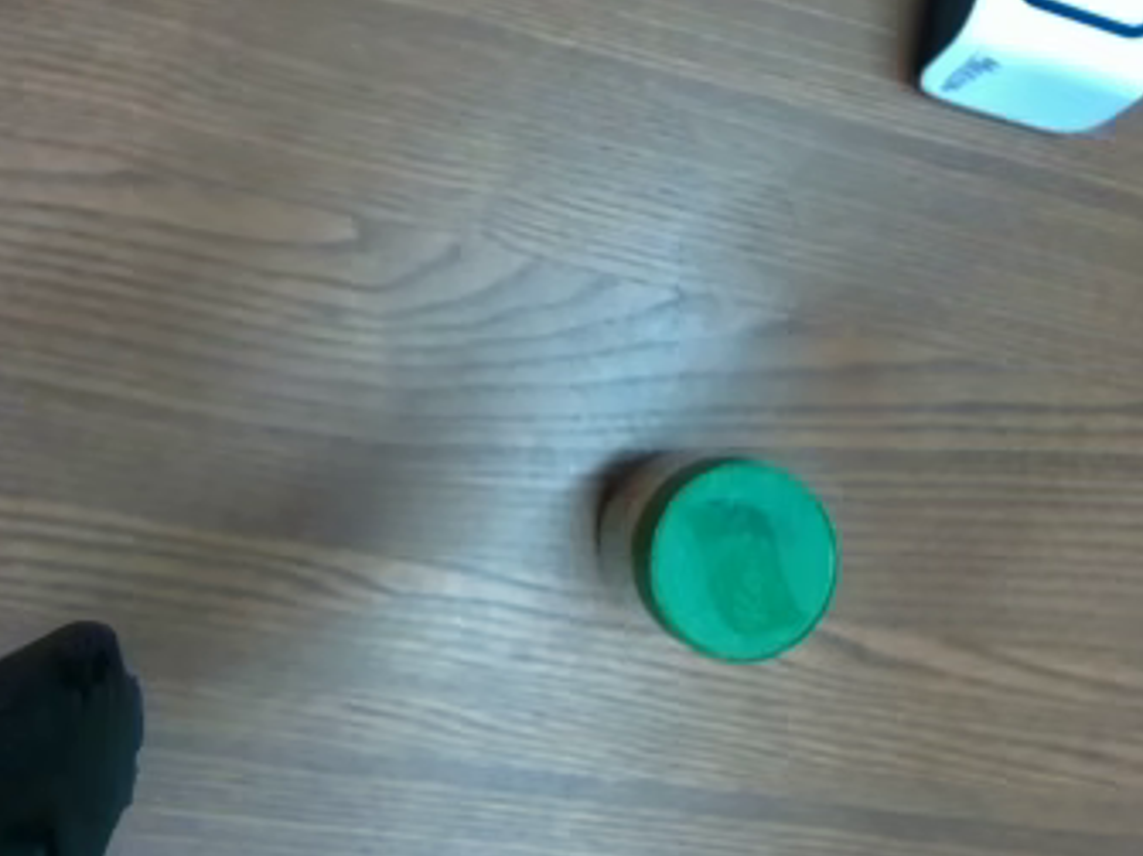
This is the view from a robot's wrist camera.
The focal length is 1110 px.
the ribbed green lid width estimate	0.067 metres
